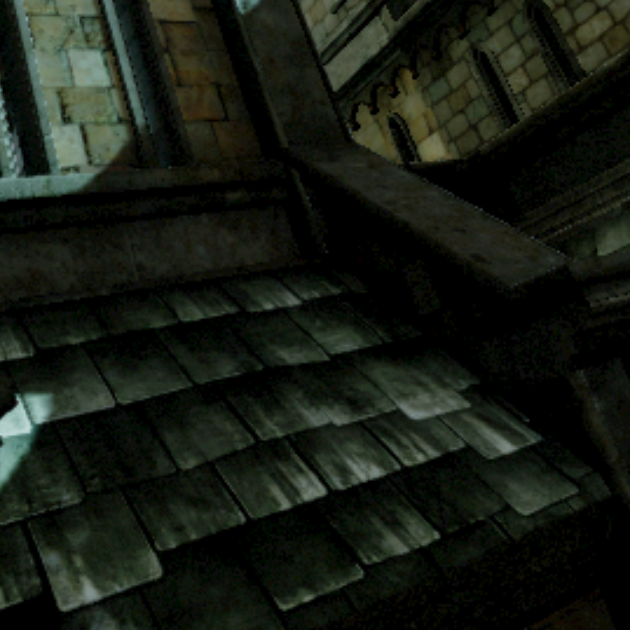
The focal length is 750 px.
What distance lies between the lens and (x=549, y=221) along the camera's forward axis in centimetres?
588

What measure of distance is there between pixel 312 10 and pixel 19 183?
31.1 ft

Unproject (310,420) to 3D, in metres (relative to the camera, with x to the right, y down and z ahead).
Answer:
(-0.05, 0.45, 3.70)

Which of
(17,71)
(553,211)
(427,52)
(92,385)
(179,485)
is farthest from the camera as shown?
(427,52)

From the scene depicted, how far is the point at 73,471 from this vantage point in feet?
10.1

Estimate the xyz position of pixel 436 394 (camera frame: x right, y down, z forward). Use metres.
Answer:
(0.59, 0.36, 4.14)

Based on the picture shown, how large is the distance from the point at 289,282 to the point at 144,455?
1.76 meters

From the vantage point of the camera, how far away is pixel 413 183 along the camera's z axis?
4927mm

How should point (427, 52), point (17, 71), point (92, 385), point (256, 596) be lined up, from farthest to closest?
point (427, 52)
point (17, 71)
point (92, 385)
point (256, 596)

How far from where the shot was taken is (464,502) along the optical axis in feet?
11.6

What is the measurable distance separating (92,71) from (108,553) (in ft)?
10.5

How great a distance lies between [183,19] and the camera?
17.4ft

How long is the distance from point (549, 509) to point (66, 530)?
2.02 m

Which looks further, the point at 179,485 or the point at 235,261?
the point at 235,261

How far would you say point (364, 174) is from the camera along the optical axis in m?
4.91

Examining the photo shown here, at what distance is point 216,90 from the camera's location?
5.28 metres

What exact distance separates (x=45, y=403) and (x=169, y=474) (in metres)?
0.65

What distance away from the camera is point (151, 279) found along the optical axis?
14.7 ft

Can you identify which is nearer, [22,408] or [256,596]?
[256,596]

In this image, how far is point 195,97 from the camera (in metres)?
5.15

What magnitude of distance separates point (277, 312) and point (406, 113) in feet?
25.6

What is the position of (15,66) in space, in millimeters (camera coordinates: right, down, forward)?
(-1962, -1610, 4485)
